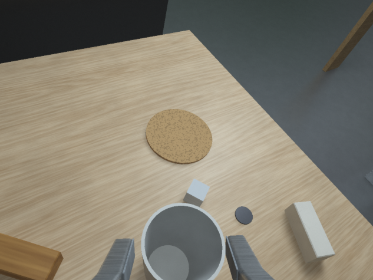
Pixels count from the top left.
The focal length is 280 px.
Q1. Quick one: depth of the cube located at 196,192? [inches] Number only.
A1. 14.3

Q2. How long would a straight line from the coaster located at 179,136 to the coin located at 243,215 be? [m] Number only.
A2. 0.149

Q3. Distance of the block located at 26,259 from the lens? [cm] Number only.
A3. 27.6

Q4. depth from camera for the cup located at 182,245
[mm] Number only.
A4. 328

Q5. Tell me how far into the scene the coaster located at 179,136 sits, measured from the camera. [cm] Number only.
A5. 43.7

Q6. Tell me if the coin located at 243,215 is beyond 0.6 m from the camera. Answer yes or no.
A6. No.

